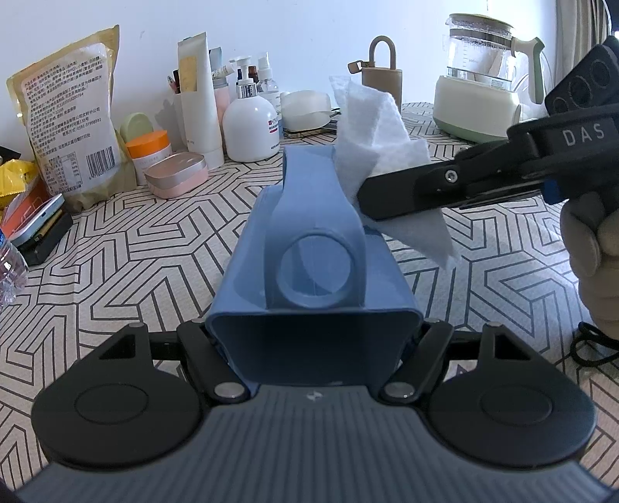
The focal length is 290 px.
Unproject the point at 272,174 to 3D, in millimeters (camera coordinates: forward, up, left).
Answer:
(337, 79, 48)

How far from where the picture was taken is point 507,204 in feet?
0.88

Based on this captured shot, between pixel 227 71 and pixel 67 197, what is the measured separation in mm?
275

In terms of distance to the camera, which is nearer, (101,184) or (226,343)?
(226,343)

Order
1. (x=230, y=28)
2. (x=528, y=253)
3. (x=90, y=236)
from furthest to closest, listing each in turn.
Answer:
(x=230, y=28), (x=90, y=236), (x=528, y=253)

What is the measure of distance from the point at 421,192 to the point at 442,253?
3.1cm

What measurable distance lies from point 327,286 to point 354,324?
0.01 meters

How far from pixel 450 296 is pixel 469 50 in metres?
0.43

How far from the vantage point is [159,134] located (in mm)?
335

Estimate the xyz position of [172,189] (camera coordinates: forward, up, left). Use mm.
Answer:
(297, 58, 158)

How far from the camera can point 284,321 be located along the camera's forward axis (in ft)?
0.25

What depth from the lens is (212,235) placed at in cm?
24.2

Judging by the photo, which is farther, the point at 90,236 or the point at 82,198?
the point at 82,198

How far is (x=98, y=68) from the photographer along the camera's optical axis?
9.09 inches

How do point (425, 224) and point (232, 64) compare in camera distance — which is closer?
point (425, 224)

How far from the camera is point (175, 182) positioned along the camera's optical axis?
0.29 meters

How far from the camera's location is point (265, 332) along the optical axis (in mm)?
78

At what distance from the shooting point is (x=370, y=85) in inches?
18.11

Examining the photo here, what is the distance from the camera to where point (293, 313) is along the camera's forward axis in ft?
0.24

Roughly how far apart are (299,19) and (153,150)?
0.39 meters

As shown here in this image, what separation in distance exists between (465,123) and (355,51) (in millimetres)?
305

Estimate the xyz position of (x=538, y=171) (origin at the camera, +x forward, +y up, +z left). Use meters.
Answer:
(0.077, 0.025, -0.080)

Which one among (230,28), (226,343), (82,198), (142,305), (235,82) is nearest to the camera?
(226,343)
